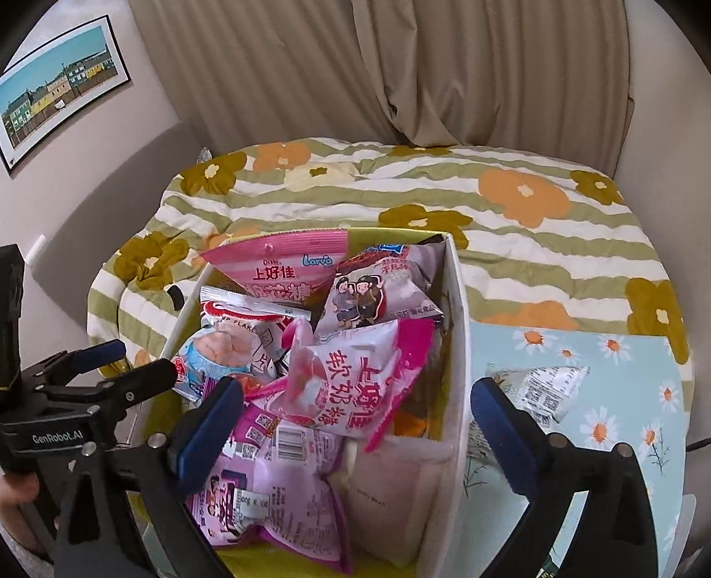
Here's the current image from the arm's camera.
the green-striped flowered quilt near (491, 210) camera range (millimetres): 692
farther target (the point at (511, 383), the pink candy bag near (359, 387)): point at (511, 383)
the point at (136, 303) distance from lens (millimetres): 616
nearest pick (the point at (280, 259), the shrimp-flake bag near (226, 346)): shrimp-flake bag near (226, 346)
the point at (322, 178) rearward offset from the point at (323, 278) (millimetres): 673
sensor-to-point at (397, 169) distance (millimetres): 893
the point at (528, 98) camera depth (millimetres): 788
